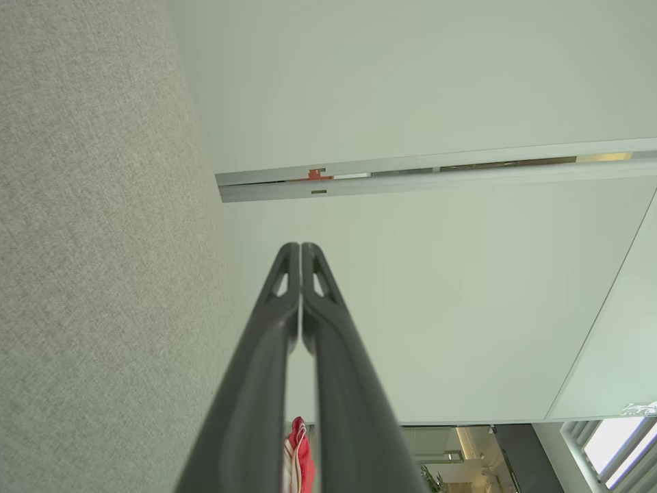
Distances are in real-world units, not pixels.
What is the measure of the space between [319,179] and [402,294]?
15.88 inches

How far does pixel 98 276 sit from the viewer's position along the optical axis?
188 millimetres

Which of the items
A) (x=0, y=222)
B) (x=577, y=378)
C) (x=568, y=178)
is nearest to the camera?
(x=0, y=222)

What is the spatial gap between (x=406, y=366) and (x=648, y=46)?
949 mm

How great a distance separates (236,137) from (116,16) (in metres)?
0.474

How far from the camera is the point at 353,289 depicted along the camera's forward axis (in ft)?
3.023

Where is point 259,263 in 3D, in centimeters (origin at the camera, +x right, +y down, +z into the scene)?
(-18.4, 4.5, 87.1)

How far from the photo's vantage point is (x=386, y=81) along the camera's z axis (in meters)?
0.628

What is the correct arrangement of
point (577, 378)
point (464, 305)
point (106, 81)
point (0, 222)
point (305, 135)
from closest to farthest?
point (0, 222) → point (106, 81) → point (305, 135) → point (464, 305) → point (577, 378)

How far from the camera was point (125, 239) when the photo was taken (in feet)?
0.701

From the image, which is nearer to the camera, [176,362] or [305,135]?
[176,362]

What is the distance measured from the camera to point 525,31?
1.925 feet

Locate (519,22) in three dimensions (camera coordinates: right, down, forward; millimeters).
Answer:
(324, -381, 578)

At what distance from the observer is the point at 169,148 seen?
281 millimetres

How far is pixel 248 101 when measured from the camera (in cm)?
64.1

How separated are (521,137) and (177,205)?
0.683 meters

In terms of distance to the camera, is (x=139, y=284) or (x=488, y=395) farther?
(x=488, y=395)

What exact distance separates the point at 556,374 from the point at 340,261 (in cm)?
84.7

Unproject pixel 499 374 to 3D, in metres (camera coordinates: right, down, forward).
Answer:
(0.550, 0.414, 1.146)

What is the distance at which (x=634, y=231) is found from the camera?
2.762ft

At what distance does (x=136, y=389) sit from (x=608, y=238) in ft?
3.362

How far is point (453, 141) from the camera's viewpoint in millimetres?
698

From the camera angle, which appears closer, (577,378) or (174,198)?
(174,198)
